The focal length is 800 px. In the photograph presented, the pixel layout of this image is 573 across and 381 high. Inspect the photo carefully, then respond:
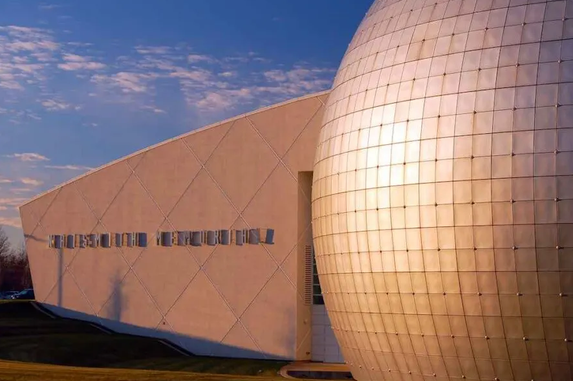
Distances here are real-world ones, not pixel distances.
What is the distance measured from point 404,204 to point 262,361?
771 inches

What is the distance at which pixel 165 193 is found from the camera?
48.4 meters

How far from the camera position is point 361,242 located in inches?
1099

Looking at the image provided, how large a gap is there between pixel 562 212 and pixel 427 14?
9.10m

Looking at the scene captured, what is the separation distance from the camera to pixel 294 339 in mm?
42774

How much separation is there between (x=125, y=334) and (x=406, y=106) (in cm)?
2888

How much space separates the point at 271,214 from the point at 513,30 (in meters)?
20.9

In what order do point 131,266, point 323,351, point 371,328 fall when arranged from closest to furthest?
1. point 371,328
2. point 323,351
3. point 131,266

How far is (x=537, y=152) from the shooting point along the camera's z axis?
24.0m

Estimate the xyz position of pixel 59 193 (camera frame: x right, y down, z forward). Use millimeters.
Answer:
(-15403, 176, 54717)

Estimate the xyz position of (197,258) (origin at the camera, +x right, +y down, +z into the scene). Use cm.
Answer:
(-515, 393, 4653)

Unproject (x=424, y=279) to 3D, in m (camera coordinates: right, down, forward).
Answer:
(4.46, 2.88, 25.83)

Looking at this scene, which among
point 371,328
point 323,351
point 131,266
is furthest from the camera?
point 131,266

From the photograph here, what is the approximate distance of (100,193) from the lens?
52.0m

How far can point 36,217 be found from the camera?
185 ft

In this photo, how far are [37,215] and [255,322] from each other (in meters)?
20.8

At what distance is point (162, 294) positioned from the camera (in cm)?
4810

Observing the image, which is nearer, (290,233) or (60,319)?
(290,233)

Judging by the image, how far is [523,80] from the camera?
24859 millimetres

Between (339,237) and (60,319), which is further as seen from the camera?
(60,319)

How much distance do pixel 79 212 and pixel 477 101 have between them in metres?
34.6

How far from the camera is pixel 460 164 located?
25.1 metres
